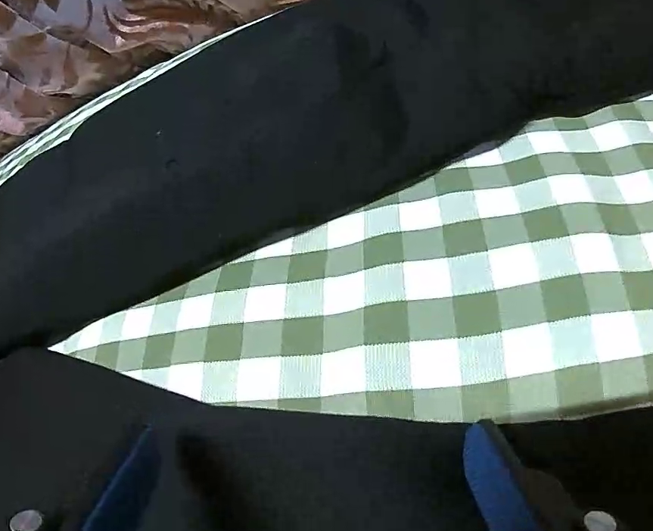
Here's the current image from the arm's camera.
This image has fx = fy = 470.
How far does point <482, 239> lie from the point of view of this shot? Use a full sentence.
Looking through the camera, point <482, 239> is about 0.152 m away.
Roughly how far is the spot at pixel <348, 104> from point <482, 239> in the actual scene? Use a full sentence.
The actual distance between the spot at pixel <348, 104> and point <482, 239> is close to 0.074 m.
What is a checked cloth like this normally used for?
Cloth like this is often used to cover a table or other surface.
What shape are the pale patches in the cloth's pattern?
They are roughly square.
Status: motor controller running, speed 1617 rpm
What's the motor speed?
1617 rpm
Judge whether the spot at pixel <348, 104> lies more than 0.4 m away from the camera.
no
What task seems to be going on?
Probably handling or folding fabric
